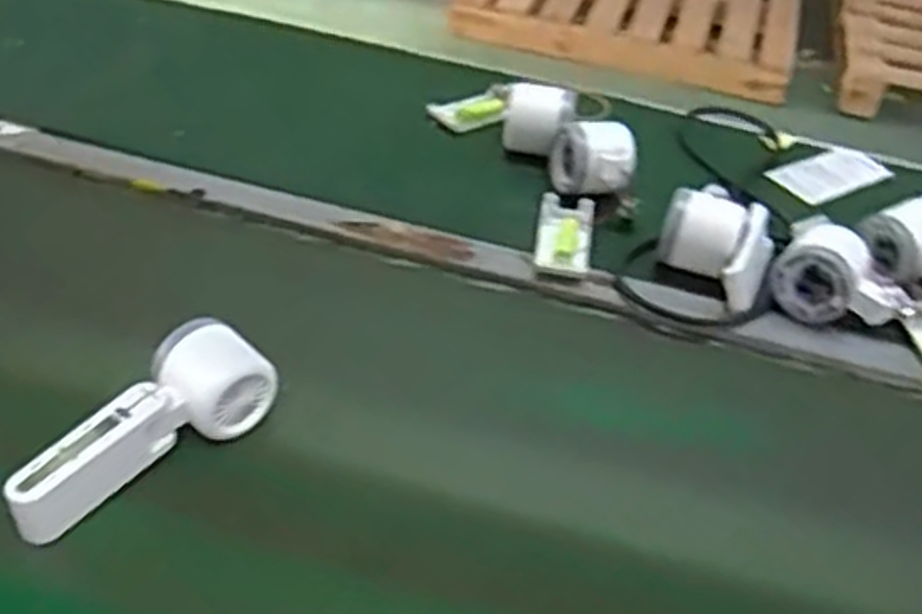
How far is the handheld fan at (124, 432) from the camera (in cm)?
59.1
